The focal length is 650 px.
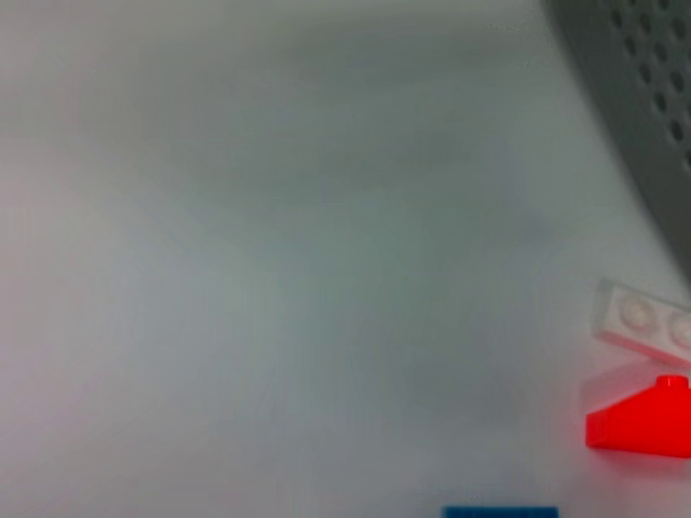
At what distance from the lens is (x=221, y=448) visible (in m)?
0.20

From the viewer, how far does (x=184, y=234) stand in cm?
22.5

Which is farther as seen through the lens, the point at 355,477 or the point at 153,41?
the point at 153,41

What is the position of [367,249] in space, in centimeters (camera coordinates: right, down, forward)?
(0.6, -0.4, 22.5)

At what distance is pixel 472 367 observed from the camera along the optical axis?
21.4 cm

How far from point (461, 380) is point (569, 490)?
4.5 centimetres

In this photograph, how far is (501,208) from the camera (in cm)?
23.3

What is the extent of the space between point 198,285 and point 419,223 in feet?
0.26

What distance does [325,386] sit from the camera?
0.688ft

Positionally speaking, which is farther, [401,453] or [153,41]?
[153,41]

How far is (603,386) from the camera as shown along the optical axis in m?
0.21

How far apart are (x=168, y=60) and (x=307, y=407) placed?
0.455 ft

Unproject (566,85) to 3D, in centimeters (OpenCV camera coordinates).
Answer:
(8.0, -6.6, 24.5)

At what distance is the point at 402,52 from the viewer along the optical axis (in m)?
0.25

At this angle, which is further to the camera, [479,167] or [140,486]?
[479,167]

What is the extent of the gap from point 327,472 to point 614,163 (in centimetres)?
14.4

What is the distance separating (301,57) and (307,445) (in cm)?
14.2

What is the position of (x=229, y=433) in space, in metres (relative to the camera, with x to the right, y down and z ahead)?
(-0.038, 0.053, 0.204)

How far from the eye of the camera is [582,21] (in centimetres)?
22.1

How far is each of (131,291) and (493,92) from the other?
15.0 cm

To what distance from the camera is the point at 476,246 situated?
22.7 centimetres
